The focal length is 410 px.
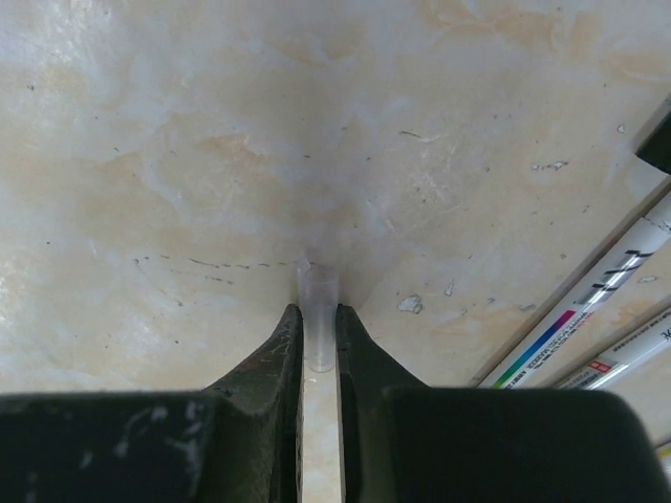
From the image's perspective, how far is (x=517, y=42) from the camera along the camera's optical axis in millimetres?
109

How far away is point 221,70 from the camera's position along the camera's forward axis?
4.39 inches

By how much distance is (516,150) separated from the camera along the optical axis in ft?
0.404

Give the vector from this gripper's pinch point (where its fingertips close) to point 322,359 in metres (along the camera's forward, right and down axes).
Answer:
(0.012, -0.001, 0.021)

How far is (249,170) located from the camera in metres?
0.125

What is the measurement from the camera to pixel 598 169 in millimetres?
126

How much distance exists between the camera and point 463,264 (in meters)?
0.142

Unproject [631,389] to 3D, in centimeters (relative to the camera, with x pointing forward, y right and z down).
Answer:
(17.3, 12.6, 5.7)

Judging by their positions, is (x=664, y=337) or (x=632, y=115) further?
(x=664, y=337)

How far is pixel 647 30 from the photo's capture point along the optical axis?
0.108 metres

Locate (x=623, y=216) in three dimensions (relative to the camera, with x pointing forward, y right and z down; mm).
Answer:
(134, 95, -13)

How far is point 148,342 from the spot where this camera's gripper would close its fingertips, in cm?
7.0

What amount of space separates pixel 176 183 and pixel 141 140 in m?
0.016

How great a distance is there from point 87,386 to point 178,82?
130 millimetres

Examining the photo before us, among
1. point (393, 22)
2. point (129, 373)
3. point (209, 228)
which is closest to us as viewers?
point (393, 22)

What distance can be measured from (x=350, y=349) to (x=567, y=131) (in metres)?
0.091

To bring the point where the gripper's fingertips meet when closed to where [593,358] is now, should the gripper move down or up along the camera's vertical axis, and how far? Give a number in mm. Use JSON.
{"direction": "down", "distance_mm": 21}

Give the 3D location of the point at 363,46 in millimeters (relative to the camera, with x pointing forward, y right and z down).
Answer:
(109, 7, -56)

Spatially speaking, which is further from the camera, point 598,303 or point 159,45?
point 598,303

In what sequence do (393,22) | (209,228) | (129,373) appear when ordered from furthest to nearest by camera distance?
(129,373)
(209,228)
(393,22)

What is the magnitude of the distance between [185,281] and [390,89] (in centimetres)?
9.3

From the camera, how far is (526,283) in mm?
146

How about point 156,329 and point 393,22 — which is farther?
point 156,329

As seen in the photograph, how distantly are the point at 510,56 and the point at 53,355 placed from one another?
0.624 feet

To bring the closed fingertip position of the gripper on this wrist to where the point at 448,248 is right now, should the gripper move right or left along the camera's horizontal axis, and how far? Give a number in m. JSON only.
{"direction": "right", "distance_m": 0.042}

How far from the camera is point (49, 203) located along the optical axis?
129 mm

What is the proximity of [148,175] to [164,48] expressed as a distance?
37 millimetres
